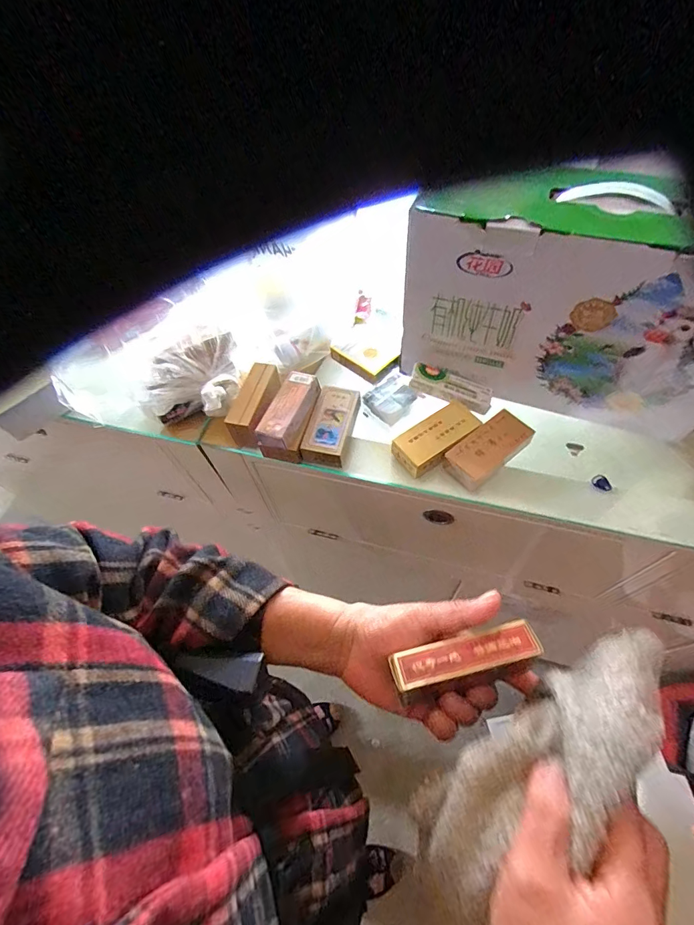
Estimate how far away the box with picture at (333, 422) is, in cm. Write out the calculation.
Endpoints: (341, 388), (320, 464)
Physical span ≈ 10.2 cm
Span in pixels = √((341 - 320)² + (464 - 388)²) = 79 px
Focal length ≈ 420 px
Depth = focal length · physical span / span in pixels = 420 · 10.2 / 79 = 54.2 cm
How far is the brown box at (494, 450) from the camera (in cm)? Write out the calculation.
Endpoints: (453, 478), (521, 421)
Physical span ≈ 10.6 cm
Span in pixels = √((521 - 453)² + (478 - 421)²) = 89 px
Depth = focal length · physical span / span in pixels = 420 · 10.6 / 89 = 50.0 cm
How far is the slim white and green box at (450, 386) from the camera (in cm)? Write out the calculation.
Endpoints: (411, 374), (491, 402)
Physical span ≈ 11.0 cm
Span in pixels = √((491 - 411)² + (402 - 374)²) = 85 px
Depth = focal length · physical span / span in pixels = 420 · 11.0 / 85 = 54.4 cm
